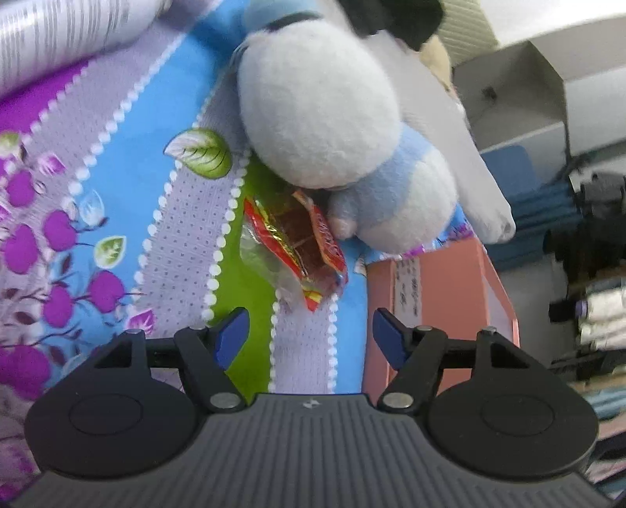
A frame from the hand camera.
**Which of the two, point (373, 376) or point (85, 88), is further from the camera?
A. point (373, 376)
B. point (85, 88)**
A

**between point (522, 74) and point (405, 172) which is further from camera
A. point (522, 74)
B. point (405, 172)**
A

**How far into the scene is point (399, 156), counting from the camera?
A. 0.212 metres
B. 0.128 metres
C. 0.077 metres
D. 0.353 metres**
A

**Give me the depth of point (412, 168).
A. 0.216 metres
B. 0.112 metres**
A

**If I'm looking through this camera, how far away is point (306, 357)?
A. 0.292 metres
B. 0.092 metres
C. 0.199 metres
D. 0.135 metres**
C

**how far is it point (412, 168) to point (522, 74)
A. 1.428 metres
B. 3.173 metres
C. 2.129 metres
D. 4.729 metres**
C

